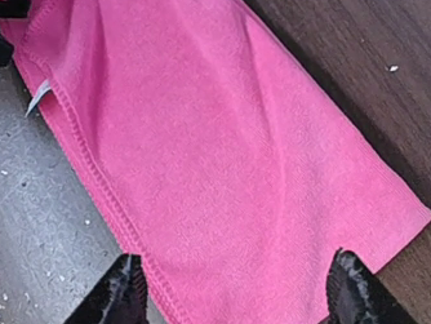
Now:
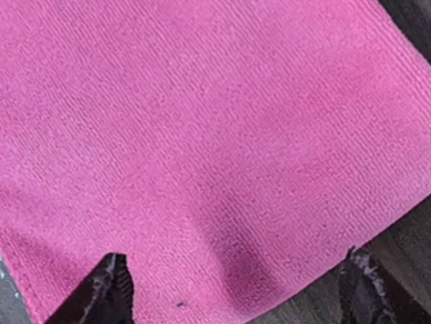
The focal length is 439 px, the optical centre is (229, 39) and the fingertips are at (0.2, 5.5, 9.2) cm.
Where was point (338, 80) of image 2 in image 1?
[353, 189]
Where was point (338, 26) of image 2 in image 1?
[352, 162]
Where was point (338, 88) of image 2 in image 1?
[353, 193]
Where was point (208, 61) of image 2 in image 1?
[287, 186]
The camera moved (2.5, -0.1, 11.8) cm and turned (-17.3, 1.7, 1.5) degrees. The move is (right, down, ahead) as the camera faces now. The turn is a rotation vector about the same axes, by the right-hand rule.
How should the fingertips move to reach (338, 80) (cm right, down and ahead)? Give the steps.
In image 1: (353, 189)
Lens distortion: too large to triangulate
Estimated depth: about 11.5 cm
Right of the camera = (x - centre x) * depth / focal length = (338 - 229) * 11.5 / 439 = 2.9 cm
Down from the camera = (y - centre y) * depth / focal length = (80 - 39) * 11.5 / 439 = 1.1 cm
From the fingertips = (right, down, depth) - fingertips = (2.9, 1.1, 11.5) - (0.2, 5.5, 9.2) = (2.7, -4.4, 2.3) cm
Between the fingers? no
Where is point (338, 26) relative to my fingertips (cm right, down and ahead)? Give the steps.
In image 1: (352, 162)
Lens distortion: too large to triangulate
Estimated depth: about 11.6 cm
Right of the camera = (x - centre x) * depth / focal length = (338 - 229) * 11.6 / 439 = 2.9 cm
Down from the camera = (y - centre y) * depth / focal length = (26 - 39) * 11.6 / 439 = -0.3 cm
From the fingertips = (right, down, depth) - fingertips = (2.9, -0.3, 11.6) - (0.2, 5.5, 9.2) = (2.7, -5.8, 2.4) cm
Between the fingers? no
